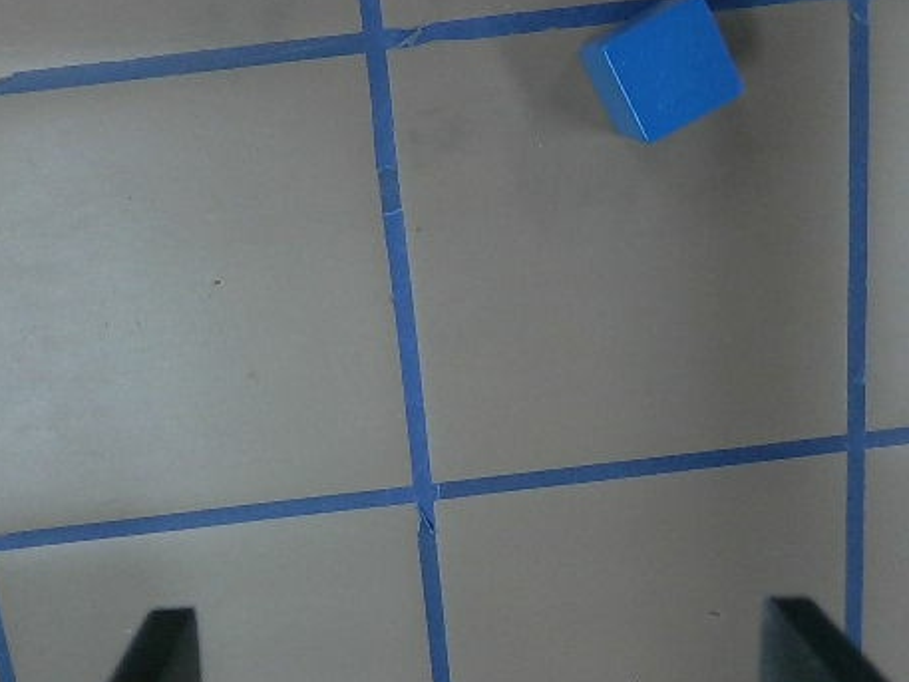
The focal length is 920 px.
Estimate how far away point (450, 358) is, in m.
0.487
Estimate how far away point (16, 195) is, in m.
0.458
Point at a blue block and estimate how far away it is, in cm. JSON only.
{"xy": [665, 70], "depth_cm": 40.4}
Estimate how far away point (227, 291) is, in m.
0.474
